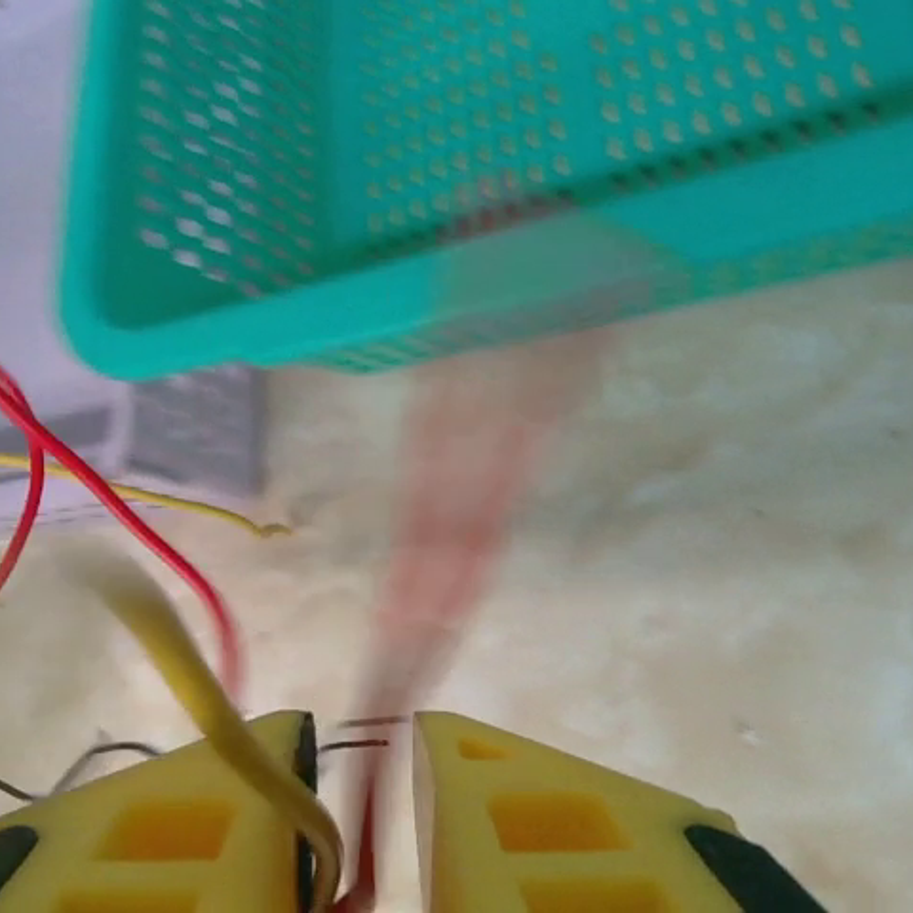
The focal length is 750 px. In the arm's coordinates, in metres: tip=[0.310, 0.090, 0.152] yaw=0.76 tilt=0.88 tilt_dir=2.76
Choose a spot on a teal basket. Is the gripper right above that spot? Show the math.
Teal basket: at (286, 160)
Spot straight below the gripper: (585, 728)
Error right in the image ≈ -0.082 m
Error up in the image ≈ 0.200 m
Image right, in the arm's axes = (cos(yaw), sin(yaw)) = (cos(0.76), sin(0.76)) = (0.725, 0.689)
Image up, in the arm's axes = (-sin(yaw), cos(yaw)) = (-0.689, 0.725)
Move = error right · image right + error up · image up = -0.082 · (0.725, 0.689) + 0.200 · (-0.689, 0.725) = (-0.197, 0.089) m
Target = tip + move = (0.310, 0.090) + (-0.197, 0.089) = (0.113, 0.179) m
Length of the move = √((-0.197)² + 0.089²) = 0.216 m
Lined up (within 0.02 m)? 0.216 ≥ 0.02, so no
